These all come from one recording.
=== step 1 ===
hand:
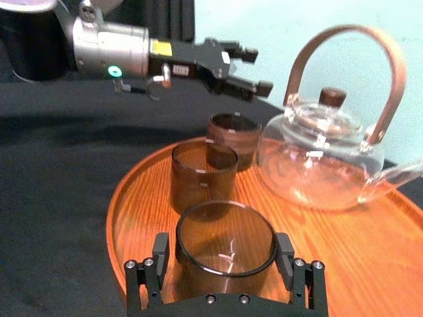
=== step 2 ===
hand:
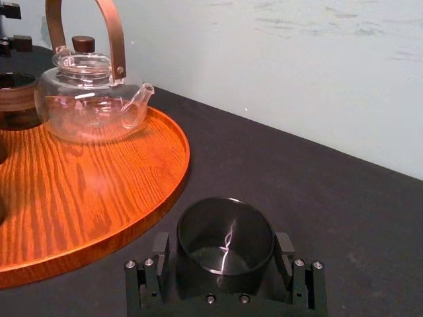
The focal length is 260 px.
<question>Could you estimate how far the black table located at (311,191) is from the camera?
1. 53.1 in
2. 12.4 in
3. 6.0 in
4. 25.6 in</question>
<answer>2.</answer>
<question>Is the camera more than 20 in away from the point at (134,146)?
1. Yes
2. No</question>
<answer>2.</answer>
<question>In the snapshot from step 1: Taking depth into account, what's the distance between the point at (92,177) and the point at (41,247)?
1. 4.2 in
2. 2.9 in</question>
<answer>1.</answer>
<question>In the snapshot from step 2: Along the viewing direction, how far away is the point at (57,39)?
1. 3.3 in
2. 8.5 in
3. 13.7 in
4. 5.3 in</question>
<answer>3.</answer>
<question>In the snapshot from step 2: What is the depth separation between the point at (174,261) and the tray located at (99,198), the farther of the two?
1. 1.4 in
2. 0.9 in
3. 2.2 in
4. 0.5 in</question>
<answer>3.</answer>
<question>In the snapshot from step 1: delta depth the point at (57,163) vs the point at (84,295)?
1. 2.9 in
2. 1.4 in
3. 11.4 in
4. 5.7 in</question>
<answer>4.</answer>
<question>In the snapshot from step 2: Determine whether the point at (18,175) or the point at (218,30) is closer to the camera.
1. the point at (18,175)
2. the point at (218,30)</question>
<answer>1.</answer>
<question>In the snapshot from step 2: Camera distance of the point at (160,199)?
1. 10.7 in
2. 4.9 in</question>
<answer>1.</answer>
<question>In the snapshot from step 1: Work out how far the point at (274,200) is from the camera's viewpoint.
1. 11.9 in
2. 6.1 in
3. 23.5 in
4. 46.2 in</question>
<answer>1.</answer>
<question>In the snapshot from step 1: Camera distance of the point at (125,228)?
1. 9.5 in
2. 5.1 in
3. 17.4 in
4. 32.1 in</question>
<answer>1.</answer>
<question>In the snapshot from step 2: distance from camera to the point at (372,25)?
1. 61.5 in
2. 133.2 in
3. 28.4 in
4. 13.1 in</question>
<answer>4.</answer>
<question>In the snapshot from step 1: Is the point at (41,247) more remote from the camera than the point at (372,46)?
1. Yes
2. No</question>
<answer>2.</answer>
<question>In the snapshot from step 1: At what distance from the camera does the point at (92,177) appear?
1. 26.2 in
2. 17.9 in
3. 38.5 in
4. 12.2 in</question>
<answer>4.</answer>
